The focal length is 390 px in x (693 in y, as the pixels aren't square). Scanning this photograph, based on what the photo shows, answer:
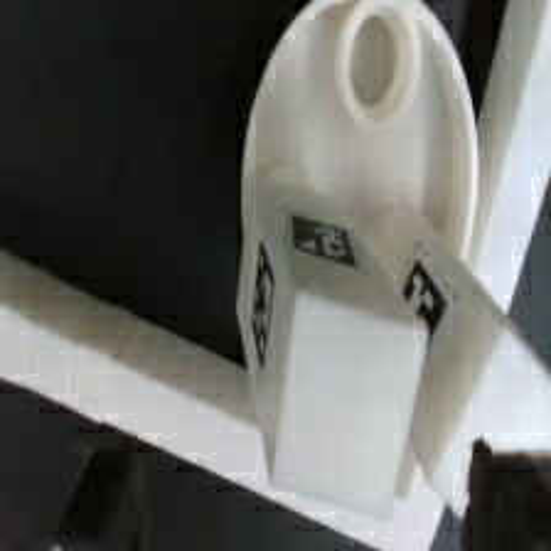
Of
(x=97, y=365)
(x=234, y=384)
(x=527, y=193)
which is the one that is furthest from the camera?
(x=234, y=384)

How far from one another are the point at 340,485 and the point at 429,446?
33 mm

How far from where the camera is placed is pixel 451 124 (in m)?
0.182

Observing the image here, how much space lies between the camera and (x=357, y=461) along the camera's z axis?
0.361 feet

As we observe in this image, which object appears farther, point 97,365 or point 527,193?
point 97,365

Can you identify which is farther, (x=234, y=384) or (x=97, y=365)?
(x=234, y=384)

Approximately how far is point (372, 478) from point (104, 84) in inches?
6.32

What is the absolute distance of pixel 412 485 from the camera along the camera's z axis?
0.642 feet

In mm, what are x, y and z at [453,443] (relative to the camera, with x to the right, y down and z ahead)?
(54, 30, 120)

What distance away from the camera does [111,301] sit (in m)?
0.212

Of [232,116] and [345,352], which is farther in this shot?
[232,116]

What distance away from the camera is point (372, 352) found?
0.341ft

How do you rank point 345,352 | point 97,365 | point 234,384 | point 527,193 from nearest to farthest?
1. point 345,352
2. point 527,193
3. point 97,365
4. point 234,384

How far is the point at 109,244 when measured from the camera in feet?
0.675

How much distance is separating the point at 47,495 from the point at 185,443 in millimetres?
107

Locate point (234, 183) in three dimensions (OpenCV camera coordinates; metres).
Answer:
(-0.023, -0.025, 0.199)

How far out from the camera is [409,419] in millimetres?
108

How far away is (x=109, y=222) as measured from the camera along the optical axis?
0.667ft

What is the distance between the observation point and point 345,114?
0.184 metres

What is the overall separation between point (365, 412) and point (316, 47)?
10.5 cm

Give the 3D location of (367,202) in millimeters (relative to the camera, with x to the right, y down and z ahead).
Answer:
(44, -19, 192)

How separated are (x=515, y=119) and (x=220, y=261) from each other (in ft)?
0.462

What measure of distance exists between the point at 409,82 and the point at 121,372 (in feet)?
0.490
